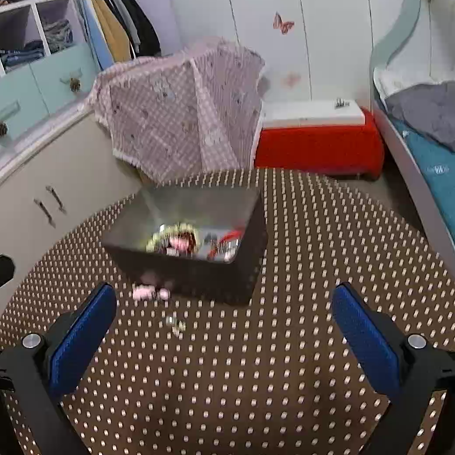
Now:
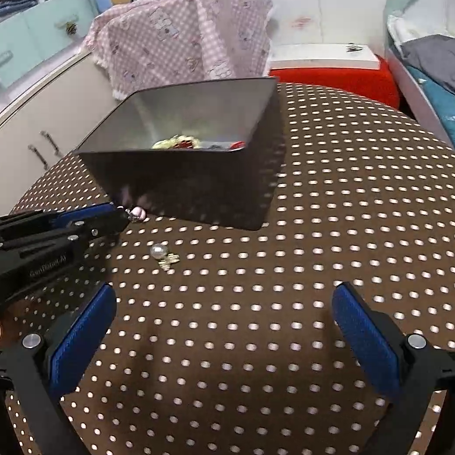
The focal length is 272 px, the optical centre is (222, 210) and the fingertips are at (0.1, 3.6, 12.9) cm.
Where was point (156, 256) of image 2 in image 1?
[169, 324]
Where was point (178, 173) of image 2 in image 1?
[183, 267]
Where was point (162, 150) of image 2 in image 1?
[172, 256]
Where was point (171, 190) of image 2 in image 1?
[177, 275]
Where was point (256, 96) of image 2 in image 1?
[246, 200]
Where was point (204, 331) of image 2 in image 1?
[210, 392]
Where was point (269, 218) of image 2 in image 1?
[254, 298]
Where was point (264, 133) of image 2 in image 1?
[250, 237]
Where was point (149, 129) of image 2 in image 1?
[155, 217]
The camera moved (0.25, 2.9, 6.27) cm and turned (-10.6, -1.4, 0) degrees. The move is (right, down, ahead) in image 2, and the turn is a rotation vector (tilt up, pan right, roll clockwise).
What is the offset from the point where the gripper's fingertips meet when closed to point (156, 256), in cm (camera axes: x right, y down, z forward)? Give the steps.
Same point in image 1: (169, 324)
Lens distortion: too large to triangulate
Estimated depth ≈ 18.2 cm
Right of the camera ≈ -4.6 cm
Down from the camera ≈ 3.2 cm
Offset = (right, down, depth) − fingertips = (-4.6, 3.2, 18.2) − (0.1, 3.6, 12.9) = (-4.7, -0.4, 5.3) cm
Between the fingers? no
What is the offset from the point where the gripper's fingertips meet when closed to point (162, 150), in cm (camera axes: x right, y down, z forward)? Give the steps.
Same point in image 1: (172, 256)
Lens distortion: small
With the camera's turn undone = (172, 256) rotated by (10.6, 1.4, 0) degrees = (180, 205)
Parallax in y = 205 − 150 = 55 px
Pixels from centre = 205 − 210 = -5 px
Depth = (focal length × move down − pixels from centre × move ahead) / parallax = (272 × 2.9 − (-5) × 6.27) / 55 = (788.8 − (-31.35)) / 55 = 820.15 / 55 = 14.9 cm
Right of the camera ≈ -3.4 cm
Down from the camera ≈ -3.4 cm
Offset = (right, down, depth) − fingertips = (-3.4, -3.4, 14.9) − (0.1, 3.6, 12.9) = (-3.5, -7.0, 2.0) cm
Between the fingers? no
